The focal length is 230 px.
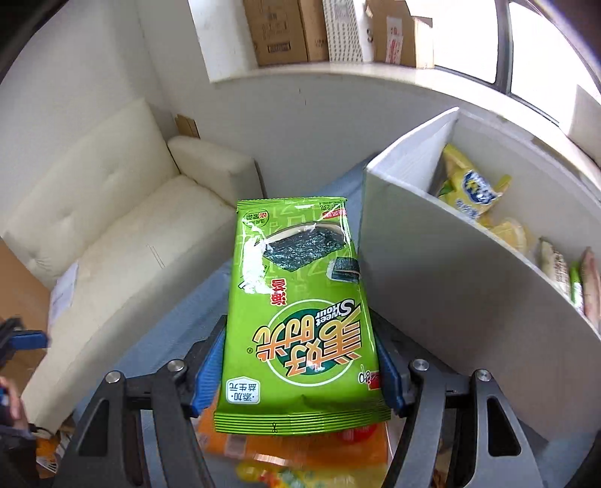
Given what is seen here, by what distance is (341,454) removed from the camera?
0.093 metres

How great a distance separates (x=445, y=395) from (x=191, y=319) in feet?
0.670

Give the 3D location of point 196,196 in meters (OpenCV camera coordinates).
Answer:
(-0.378, -0.242, 0.794)

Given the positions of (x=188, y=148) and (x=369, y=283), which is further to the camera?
(x=188, y=148)

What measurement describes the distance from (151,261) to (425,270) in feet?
2.386

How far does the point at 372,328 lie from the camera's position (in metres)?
0.098

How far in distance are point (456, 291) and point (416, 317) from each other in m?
0.048

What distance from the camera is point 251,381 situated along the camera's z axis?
8.5cm

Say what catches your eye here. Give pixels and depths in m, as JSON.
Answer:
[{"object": "cream sofa", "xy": [124, 217], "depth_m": 0.814}, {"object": "white storage box", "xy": [443, 285], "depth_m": 0.100}, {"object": "green seaweed snack bag", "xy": [296, 308], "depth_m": 0.105}]

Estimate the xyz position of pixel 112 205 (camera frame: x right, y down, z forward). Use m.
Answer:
(-0.832, -0.246, 0.781)

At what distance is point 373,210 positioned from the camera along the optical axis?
0.110 m

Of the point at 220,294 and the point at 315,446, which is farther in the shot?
the point at 220,294

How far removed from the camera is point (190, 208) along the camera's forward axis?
29.51 inches

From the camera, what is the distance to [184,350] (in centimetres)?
17.7

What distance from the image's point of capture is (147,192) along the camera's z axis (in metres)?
0.893

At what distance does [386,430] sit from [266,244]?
0.130m

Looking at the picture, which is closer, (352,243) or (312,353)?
(312,353)

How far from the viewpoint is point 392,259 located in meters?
0.122
